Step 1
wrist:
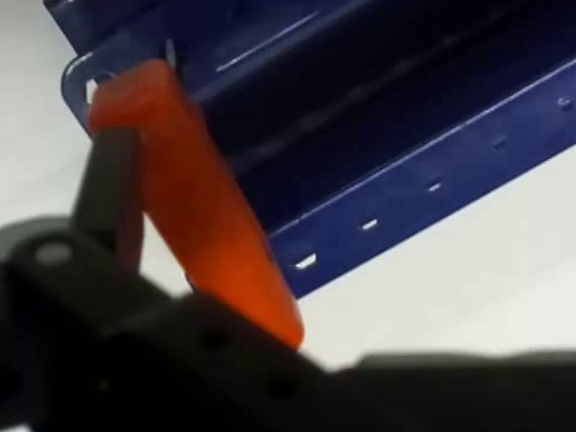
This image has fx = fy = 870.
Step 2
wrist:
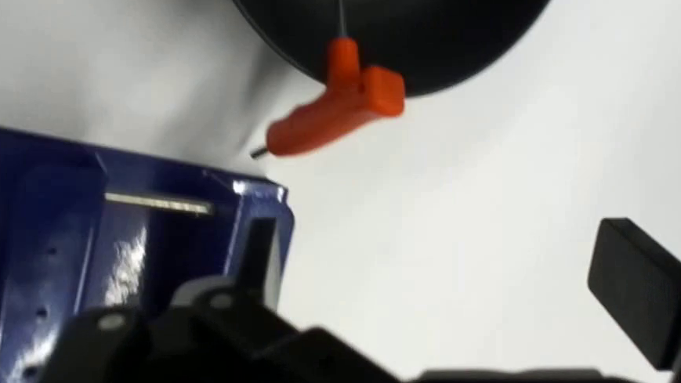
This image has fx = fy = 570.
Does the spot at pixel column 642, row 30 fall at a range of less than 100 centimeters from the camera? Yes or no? Yes.
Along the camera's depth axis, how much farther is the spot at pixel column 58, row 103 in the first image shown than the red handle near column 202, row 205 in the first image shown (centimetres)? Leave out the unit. 13.5
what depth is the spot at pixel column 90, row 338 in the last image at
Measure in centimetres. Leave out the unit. 10.1
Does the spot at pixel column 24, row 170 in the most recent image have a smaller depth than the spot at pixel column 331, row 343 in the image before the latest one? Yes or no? Yes.
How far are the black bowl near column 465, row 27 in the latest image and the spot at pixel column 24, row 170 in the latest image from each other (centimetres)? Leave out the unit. 21.8
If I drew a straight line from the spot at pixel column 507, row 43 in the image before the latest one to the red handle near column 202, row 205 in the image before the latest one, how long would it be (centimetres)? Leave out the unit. 16.4
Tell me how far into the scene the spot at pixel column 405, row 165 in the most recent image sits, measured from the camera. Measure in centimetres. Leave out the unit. 35.1
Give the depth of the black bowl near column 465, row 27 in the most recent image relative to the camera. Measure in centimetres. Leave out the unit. 30.5
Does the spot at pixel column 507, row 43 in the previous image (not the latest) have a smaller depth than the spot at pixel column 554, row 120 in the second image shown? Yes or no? Yes.
